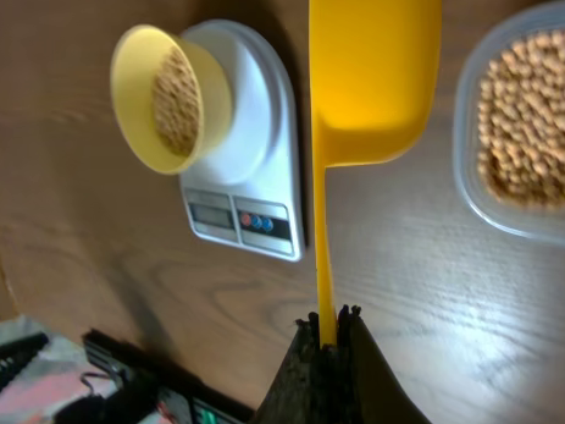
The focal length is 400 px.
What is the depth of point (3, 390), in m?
0.355
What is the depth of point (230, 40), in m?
0.326
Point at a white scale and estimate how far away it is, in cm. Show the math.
Position in the image: (242, 183)
Edge pixels: (229, 21), (244, 248)
Apparent size = √((244 − 229)² + (248 − 21)²) = 227 px
Actual size ≈ 21.9 cm
Distance = focal length × actual size / apparent size = 400 × 21.9 / 227 = 38.6 cm
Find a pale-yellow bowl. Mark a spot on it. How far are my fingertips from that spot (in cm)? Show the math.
Where the fingertips would meet: at (319, 353), depth ≈ 9.5 cm
Pale-yellow bowl: at (147, 44), depth ≈ 33.3 cm
Forward = object depth − fingertip depth = 33.3 − 9.5 = 23.8 cm
Right of the fingertips ≈ -14.7 cm
Down from the fingertips ≈ -17.3 cm
Straight-line distance = √(forward² + right² + down²) = √(23.8² + (-14.7)² + (-17.3)²) = 32.9 cm
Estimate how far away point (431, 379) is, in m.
0.363
